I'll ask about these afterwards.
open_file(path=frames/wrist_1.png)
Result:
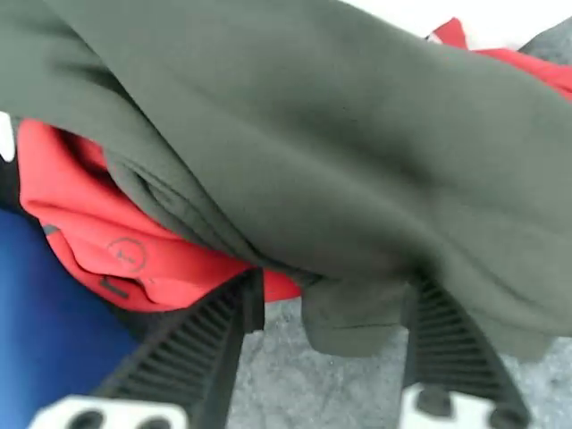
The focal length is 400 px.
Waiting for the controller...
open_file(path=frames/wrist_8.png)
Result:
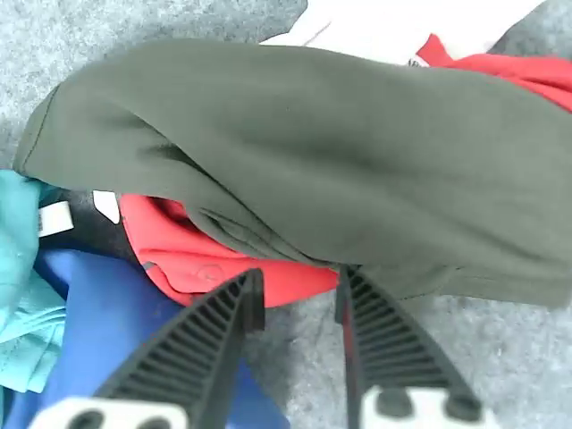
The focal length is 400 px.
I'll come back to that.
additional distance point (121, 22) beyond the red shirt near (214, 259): 4.8 cm
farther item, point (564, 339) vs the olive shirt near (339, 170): point (564, 339)
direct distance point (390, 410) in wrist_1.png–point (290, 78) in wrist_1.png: 15.2 cm
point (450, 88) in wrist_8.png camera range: 14.0 cm
